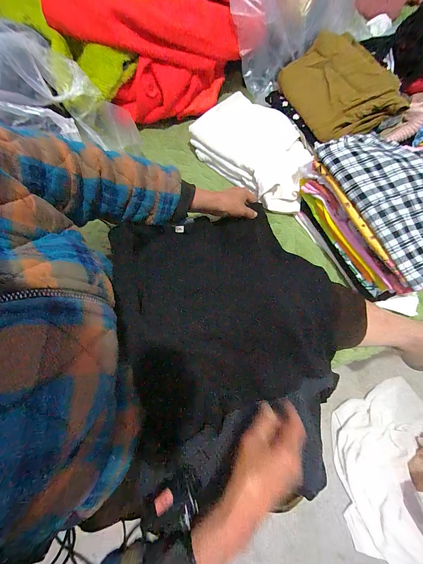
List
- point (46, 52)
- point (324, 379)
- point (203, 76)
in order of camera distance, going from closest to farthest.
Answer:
point (324, 379) → point (46, 52) → point (203, 76)

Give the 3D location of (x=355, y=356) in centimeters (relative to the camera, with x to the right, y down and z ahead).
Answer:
(31.1, 16.0, 49.6)

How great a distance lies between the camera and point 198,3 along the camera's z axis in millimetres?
491

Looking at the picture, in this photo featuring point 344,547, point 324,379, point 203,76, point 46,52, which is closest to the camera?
point 324,379

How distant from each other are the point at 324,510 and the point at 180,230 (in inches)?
36.89

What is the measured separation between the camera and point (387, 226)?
1.204 ft

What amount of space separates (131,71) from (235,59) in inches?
10.64

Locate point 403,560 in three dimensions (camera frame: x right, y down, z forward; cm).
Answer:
(52.7, 76.7, 63.3)

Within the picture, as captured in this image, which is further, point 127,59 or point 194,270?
point 127,59

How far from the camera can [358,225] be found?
39.9cm

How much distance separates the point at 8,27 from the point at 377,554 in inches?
64.94

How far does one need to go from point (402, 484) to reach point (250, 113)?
1.137 m

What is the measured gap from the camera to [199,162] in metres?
0.633

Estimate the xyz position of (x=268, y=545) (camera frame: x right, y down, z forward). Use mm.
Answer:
(171, 791, 690)

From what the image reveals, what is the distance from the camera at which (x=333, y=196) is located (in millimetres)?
430

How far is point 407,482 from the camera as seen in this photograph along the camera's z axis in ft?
2.236

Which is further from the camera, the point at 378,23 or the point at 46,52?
the point at 378,23

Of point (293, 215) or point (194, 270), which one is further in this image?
point (293, 215)

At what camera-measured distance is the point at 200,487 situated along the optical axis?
0.897 feet

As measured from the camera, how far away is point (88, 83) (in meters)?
0.511

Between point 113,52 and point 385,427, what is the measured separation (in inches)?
50.53

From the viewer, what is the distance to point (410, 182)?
0.383 metres

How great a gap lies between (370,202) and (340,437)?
2.425 ft
